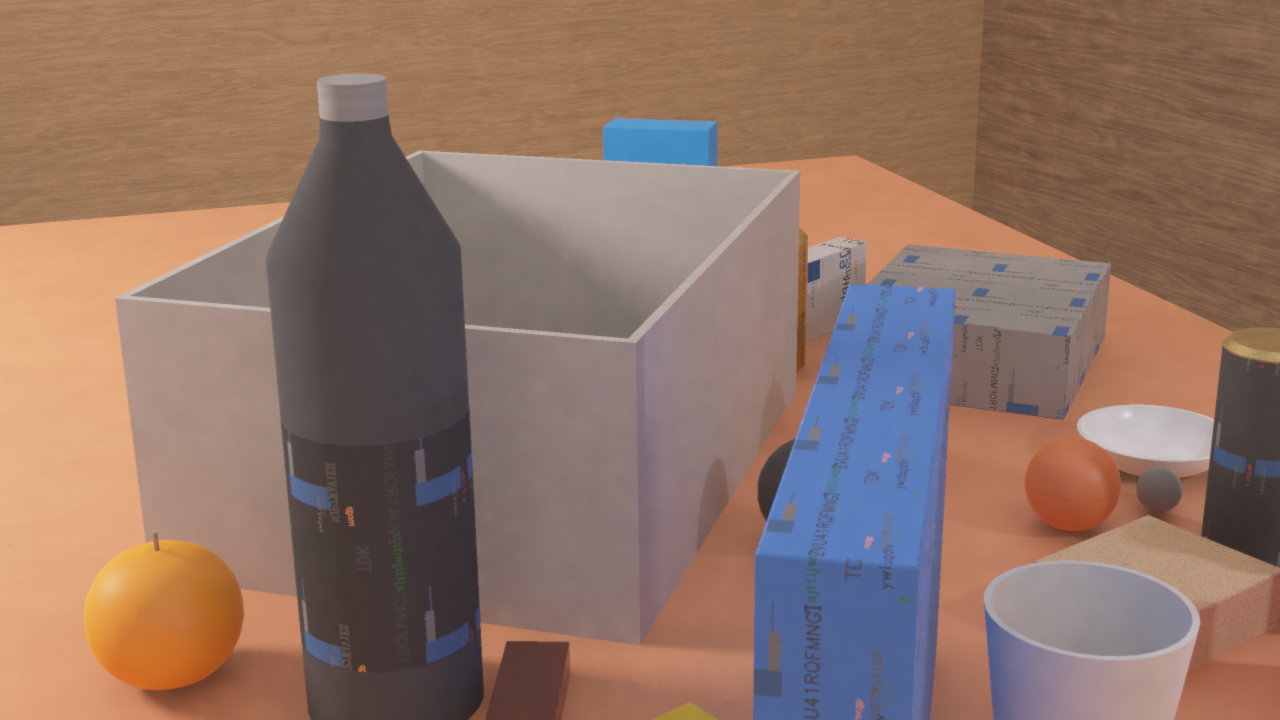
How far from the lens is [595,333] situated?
1.25m

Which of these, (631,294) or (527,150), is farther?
(527,150)

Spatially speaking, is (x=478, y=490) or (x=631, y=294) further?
(x=631, y=294)

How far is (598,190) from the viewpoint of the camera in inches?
47.54

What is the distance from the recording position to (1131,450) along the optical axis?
109.1 centimetres

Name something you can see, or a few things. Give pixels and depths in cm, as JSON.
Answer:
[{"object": "ball", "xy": [1159, 489], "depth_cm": 99.2}]

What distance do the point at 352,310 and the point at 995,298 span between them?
2.148ft

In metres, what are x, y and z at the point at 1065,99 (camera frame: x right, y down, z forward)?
(1.077, -0.659, 4.081)

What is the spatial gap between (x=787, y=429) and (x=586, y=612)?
0.33 m

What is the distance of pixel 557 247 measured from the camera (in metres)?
1.23

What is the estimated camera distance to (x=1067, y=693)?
649 mm

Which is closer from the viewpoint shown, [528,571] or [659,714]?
[659,714]

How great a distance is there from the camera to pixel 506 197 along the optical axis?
1.23 metres

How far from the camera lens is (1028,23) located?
4.16 metres

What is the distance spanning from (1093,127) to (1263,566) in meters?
3.31

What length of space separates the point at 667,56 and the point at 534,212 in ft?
9.12

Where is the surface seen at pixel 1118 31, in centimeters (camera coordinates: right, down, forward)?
(115.0, -78.9, 387.4)

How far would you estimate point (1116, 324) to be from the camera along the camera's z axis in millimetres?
1361
